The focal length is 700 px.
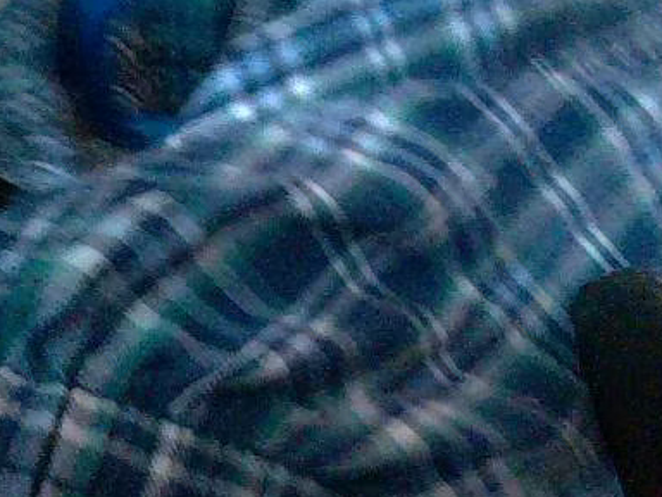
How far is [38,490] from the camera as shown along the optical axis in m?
0.065

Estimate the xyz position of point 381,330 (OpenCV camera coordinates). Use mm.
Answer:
(6, 10, 87)

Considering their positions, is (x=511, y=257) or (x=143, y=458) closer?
(x=143, y=458)

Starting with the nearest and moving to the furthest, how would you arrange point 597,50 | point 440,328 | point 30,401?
point 30,401 < point 440,328 < point 597,50

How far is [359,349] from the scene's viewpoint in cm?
8.5

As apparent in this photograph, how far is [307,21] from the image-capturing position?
0.107 metres

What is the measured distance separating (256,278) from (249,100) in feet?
0.099

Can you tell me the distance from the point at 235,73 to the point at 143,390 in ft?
0.167

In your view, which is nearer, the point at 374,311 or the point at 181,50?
the point at 374,311

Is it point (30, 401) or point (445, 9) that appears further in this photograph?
point (445, 9)

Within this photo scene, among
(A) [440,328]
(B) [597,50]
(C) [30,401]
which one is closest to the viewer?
(C) [30,401]

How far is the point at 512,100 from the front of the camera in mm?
108

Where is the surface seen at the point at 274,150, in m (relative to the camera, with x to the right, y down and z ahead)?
(-0.007, -0.013, 0.091)

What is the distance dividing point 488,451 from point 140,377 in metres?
0.046

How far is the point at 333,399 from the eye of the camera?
8.2cm

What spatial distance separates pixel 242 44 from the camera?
0.346ft

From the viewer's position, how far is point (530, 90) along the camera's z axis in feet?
0.364

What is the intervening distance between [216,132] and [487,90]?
41mm

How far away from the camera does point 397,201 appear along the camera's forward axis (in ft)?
0.297

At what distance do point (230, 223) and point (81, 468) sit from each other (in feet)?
0.103

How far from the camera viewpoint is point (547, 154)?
10.6 cm

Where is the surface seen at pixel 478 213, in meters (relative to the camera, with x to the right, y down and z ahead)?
(0.020, -0.005, 0.098)
